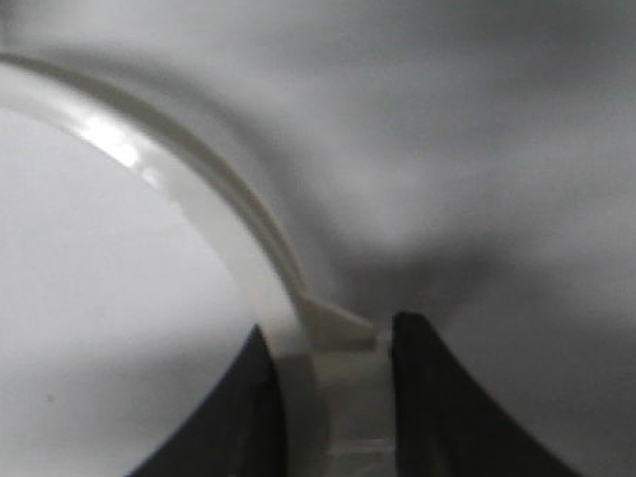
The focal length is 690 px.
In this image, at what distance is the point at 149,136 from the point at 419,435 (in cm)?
5.5

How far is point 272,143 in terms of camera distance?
0.408ft

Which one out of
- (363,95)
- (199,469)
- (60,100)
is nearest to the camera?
(199,469)

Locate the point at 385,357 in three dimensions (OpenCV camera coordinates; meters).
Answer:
(0.011, 0.018, 0.108)

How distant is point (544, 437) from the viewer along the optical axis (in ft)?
0.449

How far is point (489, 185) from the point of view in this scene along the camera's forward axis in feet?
0.411

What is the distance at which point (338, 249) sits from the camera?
5.08 inches

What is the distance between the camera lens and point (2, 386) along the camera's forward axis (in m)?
0.139

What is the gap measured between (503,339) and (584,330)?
0.050 ft

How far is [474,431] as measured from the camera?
8.0 cm

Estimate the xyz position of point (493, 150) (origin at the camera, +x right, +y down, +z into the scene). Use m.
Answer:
(0.032, -0.016, 0.124)

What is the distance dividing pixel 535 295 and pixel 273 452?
6.2 cm

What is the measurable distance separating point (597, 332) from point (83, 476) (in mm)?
104

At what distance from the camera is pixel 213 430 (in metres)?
0.083

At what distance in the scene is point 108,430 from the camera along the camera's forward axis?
0.141 meters

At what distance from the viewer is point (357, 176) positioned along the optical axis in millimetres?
125

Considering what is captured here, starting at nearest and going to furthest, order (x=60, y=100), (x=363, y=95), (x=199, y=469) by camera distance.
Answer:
(x=199, y=469)
(x=60, y=100)
(x=363, y=95)

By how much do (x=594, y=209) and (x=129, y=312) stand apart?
0.089m

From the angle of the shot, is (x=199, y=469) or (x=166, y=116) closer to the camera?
(x=199, y=469)

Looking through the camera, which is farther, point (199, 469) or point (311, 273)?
point (311, 273)

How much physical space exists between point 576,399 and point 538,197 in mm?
40

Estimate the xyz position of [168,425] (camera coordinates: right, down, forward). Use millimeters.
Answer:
(-29, 37, 140)

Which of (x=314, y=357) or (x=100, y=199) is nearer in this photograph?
(x=314, y=357)
